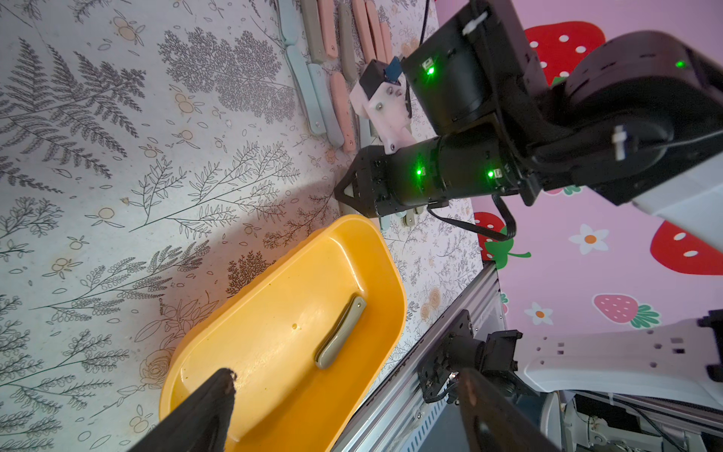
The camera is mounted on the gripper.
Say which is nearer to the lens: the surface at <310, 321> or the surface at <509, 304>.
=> Between the surface at <310, 321> and the surface at <509, 304>, the one more in the foreground is the surface at <310, 321>.
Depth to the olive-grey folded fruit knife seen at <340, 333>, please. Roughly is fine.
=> The olive-grey folded fruit knife seen at <340, 333> has a depth from the camera of 32cm.
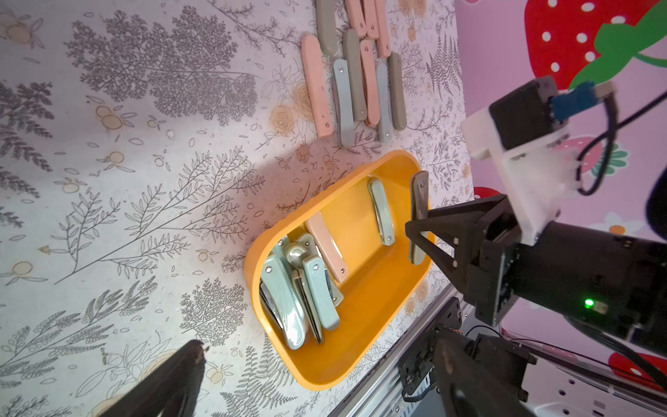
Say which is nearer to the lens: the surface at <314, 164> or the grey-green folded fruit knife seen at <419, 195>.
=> Between the surface at <314, 164> and the grey-green folded fruit knife seen at <419, 195>, the one more in the foreground is the grey-green folded fruit knife seen at <419, 195>.
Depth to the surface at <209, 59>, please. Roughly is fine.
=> The surface at <209, 59> has a depth from the camera of 21cm.
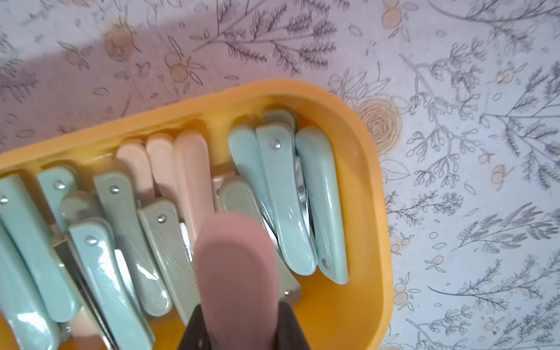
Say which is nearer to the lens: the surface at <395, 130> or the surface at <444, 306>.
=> Between the surface at <395, 130> and the surface at <444, 306>, the one more in the foreground is the surface at <395, 130>.
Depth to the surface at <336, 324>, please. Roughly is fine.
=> The surface at <336, 324> has a depth from the camera of 18cm.
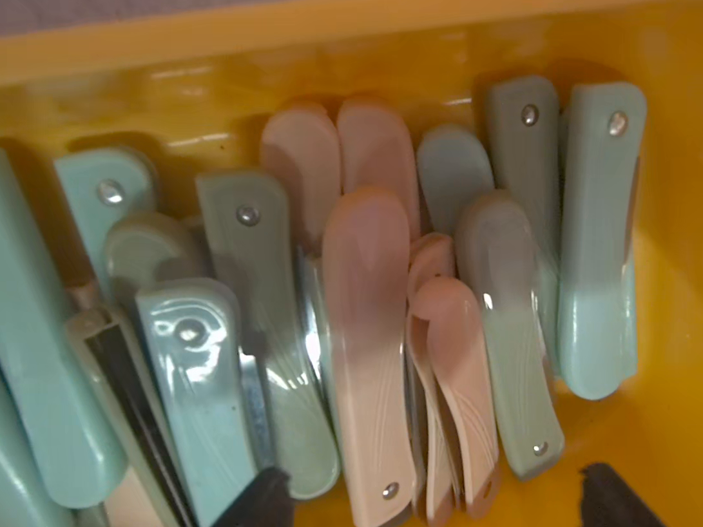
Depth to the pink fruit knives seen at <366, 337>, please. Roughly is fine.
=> The pink fruit knives seen at <366, 337> has a depth from the camera of 13cm.
